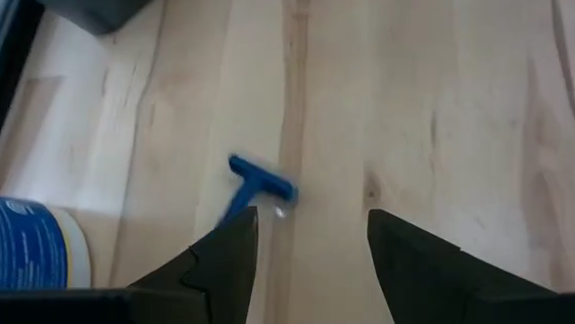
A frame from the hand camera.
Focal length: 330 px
[request] Does the gap between the lens and the blue razor @ column 261, row 184 exceed 70 mm? Answer yes or no.
[reply] Yes.
[request] farther from camera: pixel column 470, row 234 than pixel column 412, row 55? Answer yes or no.
[reply] No.
[request] Next: depth of pixel column 79, row 264 minus depth of pixel column 556, row 114. Report lengths in mm. No need to be exact. Digits only.
[reply] 38
[request] What is the distance between the blue razor @ column 261, row 184 and pixel column 470, row 234, measured point to point (mm)? No need to be exact. Digits only.
[reply] 94
[request] Could you figure out which of pixel column 53, row 85 and pixel column 314, row 177 is farther away?
[reply] pixel column 53, row 85
[request] I'd like the distance from the camera to pixel column 458, row 279. Report lengths in mm. No need to be exact. Digits only.
[reply] 62
